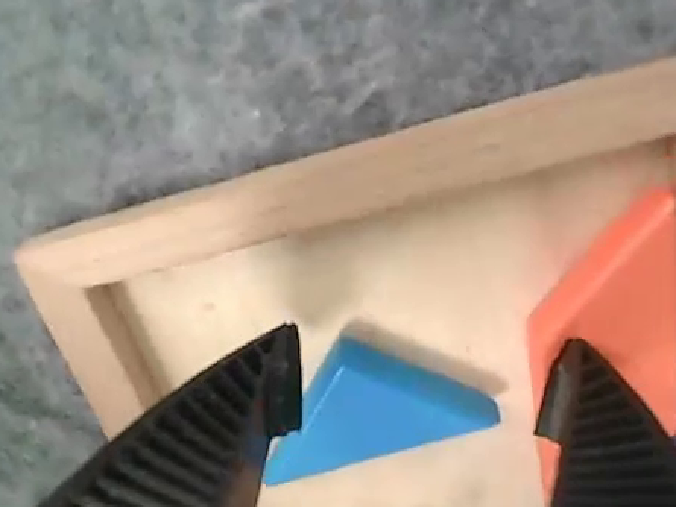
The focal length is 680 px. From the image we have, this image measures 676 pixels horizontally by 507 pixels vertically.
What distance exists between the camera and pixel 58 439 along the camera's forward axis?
14.2cm

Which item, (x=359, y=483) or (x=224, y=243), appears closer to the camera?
(x=224, y=243)

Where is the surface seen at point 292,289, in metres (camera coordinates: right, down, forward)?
(-0.008, 0.006, 0.125)

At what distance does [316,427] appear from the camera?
130mm

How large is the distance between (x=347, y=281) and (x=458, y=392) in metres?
0.031

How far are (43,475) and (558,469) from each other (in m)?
0.108

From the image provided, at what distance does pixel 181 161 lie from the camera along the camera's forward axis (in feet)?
0.377

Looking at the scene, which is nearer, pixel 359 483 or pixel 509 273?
pixel 509 273

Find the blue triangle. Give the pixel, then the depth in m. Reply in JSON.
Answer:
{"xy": [375, 409], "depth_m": 0.126}

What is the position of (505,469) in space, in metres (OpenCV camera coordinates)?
(0.034, 0.044, 0.141)

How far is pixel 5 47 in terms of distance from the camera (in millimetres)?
108

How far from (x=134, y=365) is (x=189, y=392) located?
0.084ft

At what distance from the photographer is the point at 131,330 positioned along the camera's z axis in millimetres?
127

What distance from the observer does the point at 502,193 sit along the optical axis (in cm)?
11.5

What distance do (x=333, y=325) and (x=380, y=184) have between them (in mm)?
31

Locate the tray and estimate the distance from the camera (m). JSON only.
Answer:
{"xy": [386, 167], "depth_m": 0.109}

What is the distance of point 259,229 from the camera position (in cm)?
11.4

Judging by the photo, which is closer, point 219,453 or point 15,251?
point 219,453

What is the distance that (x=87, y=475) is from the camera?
0.089 m
